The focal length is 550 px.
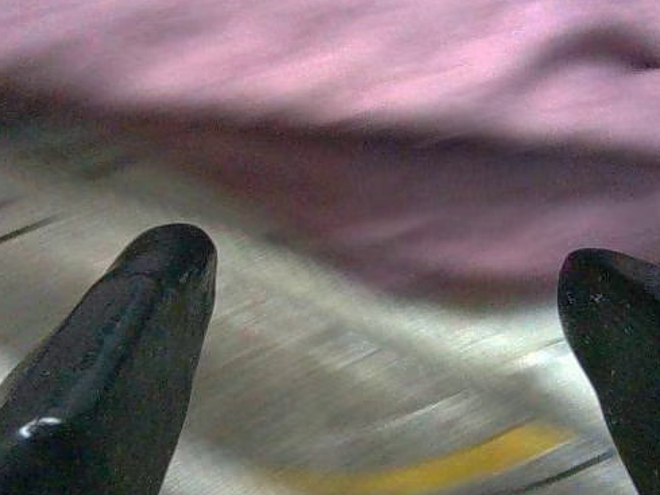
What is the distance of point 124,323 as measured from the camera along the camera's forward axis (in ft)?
0.22

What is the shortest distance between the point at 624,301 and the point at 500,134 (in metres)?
0.04

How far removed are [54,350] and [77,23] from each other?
0.07m

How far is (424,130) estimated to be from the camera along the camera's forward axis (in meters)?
0.10

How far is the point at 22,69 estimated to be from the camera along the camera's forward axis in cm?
10.3

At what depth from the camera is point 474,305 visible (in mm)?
137

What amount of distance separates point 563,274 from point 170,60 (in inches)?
3.27

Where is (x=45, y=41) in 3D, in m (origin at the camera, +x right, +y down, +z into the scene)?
(-0.052, -0.038, 0.101)

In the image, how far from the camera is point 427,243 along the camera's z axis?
0.13 m

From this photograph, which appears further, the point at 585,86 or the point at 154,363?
the point at 585,86

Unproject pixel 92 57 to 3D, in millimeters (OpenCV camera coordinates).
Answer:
(-44, -35, 101)

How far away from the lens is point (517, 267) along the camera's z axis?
5.13 inches

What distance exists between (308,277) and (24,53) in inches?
2.98

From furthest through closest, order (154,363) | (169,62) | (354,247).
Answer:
(354,247) → (169,62) → (154,363)

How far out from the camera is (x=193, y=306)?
84 mm

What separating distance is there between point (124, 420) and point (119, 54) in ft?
0.22

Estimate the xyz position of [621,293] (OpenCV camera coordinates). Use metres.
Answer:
(0.043, 0.007, 0.077)

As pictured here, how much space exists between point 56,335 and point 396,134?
6.8 cm

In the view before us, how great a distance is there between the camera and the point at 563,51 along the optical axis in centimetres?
11.5

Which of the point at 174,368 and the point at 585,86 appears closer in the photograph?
the point at 174,368

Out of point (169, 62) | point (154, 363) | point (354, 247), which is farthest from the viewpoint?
point (354, 247)

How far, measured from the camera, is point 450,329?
13.8cm

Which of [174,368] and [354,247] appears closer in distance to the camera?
[174,368]
